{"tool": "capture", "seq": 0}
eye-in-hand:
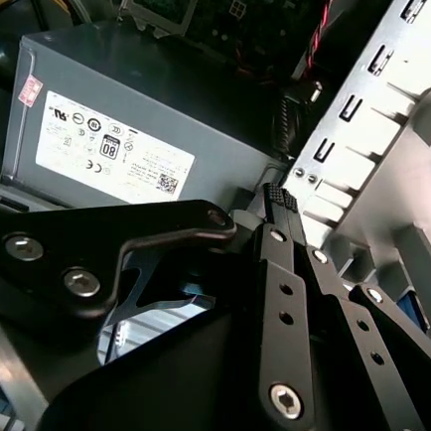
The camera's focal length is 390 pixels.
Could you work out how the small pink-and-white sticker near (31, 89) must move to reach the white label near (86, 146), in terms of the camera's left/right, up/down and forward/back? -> 21 millimeters to the right; 25 millimeters down; 15 millimeters forward
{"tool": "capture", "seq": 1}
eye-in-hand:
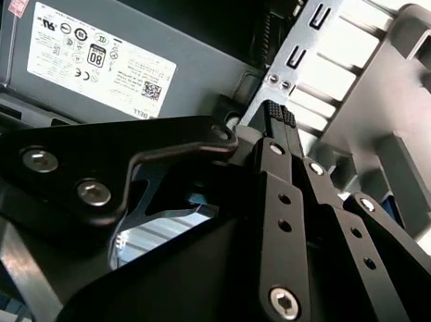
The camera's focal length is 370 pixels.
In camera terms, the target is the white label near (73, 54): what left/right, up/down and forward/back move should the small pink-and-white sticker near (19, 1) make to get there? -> 21 millimeters to the right; 24 millimeters down; 14 millimeters forward
